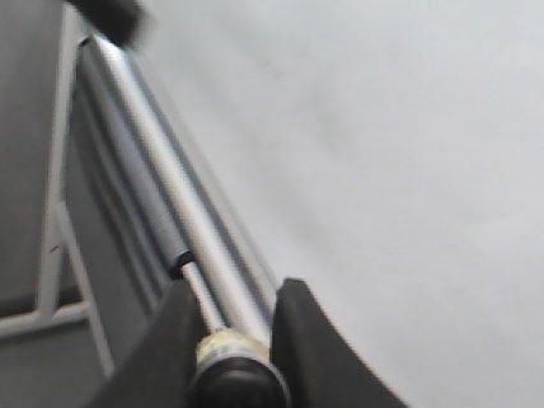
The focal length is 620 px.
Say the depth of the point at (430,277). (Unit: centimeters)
30.2 cm
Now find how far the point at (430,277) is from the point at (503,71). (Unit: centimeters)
10.2 cm
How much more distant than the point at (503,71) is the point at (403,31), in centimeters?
4.3 cm
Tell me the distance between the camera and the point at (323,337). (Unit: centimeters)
9.2 cm
